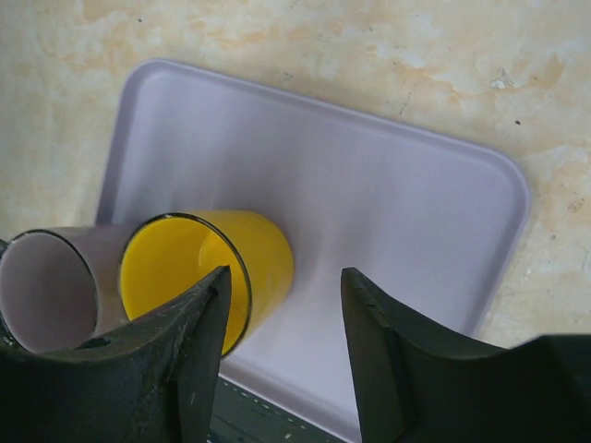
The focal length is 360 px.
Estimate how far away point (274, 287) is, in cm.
22.5
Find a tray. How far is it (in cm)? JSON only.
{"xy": [419, 208], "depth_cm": 24.0}
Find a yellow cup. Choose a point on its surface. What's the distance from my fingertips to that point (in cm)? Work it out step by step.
Where the fingertips would meet: pixel (286, 273), depth ≈ 14.9 cm
Yellow cup: pixel (177, 246), depth ≈ 25.0 cm
Forward = object depth - fingertip depth = 25.0 - 14.9 = 10.1 cm
Right of the fingertips ≈ -7.8 cm
Down from the fingertips ≈ -0.5 cm
Total distance = √(forward² + right² + down²) = √(10.1² + (-7.8)² + (-0.5)²) = 12.8 cm
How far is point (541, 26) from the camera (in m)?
0.213
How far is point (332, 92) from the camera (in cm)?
25.3
